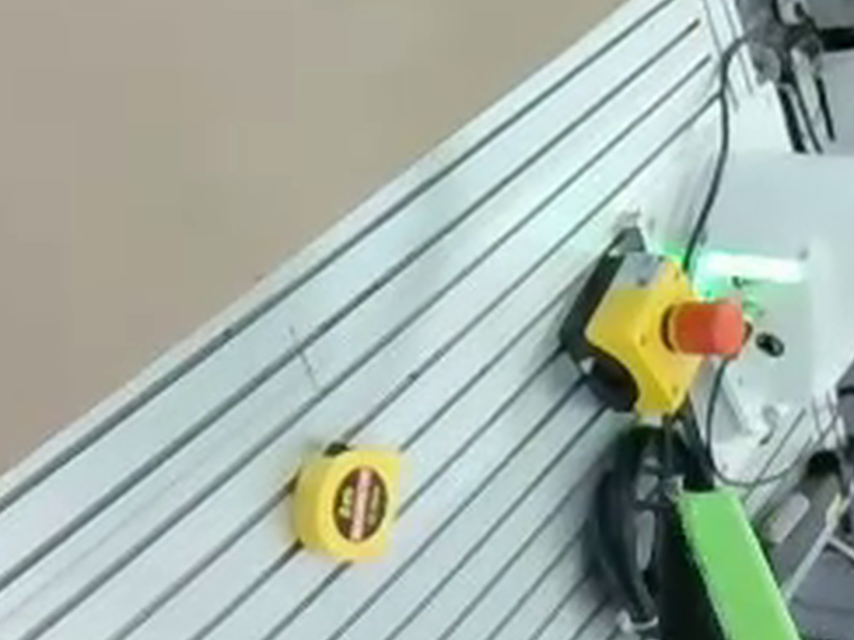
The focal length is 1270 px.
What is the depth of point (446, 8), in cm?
53.2
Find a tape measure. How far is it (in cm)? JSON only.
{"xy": [351, 484], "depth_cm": 65.0}
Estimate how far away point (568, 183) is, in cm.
81.7
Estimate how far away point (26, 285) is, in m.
0.391
